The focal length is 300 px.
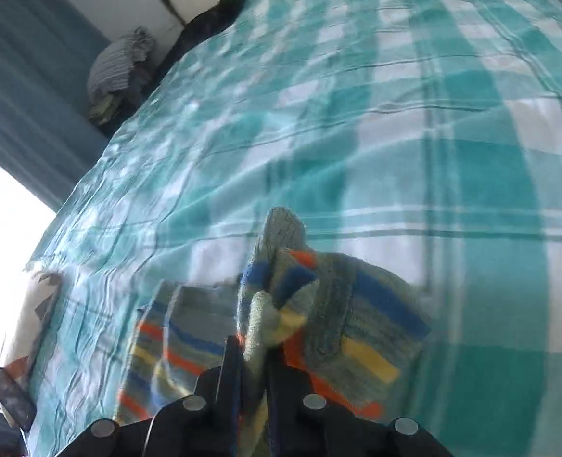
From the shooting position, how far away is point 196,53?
116.4cm

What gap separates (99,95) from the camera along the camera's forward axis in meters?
1.71

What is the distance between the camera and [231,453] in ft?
0.19

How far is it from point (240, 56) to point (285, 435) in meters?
0.99

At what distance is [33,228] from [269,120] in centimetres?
208.5

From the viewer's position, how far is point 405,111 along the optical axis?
11.07 inches

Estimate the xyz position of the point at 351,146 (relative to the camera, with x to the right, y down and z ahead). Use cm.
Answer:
(7.0, -8.2, 28.2)

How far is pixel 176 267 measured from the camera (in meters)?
0.33

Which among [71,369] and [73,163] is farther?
[73,163]

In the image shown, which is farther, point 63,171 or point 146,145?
point 63,171

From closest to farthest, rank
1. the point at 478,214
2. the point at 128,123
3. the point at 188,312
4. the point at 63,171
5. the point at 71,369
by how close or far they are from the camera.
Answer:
the point at 478,214 → the point at 188,312 → the point at 71,369 → the point at 128,123 → the point at 63,171

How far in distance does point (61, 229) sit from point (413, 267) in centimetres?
95.4

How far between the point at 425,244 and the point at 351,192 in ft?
0.27

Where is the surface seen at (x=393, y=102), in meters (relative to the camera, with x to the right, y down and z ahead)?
(0.131, -0.148, 0.304)

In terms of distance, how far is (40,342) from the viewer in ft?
1.45

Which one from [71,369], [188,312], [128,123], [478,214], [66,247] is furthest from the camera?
[128,123]

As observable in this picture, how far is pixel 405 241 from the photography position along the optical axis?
0.676ft

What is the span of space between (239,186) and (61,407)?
0.42 m

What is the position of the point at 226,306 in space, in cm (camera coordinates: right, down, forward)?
(-4.6, 6.7, 24.5)

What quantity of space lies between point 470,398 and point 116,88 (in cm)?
231.0

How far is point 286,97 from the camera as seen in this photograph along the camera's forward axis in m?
0.46

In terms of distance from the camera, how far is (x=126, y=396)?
0.23 m

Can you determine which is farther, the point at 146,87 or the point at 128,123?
the point at 146,87
